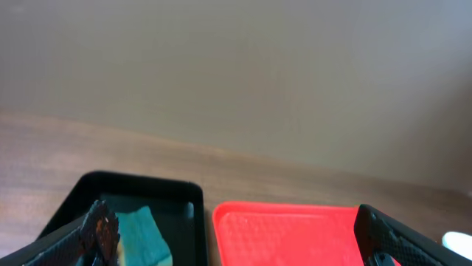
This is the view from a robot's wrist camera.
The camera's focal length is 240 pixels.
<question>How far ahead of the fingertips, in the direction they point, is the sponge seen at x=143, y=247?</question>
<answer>12.3 cm</answer>
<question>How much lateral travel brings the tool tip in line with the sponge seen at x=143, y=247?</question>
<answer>left 11.0 cm</answer>
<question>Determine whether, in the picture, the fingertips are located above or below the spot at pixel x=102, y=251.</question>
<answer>above</answer>
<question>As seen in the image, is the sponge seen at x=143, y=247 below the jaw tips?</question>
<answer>yes</answer>
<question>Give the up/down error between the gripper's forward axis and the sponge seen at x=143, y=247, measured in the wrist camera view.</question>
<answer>down 17.4 cm</answer>
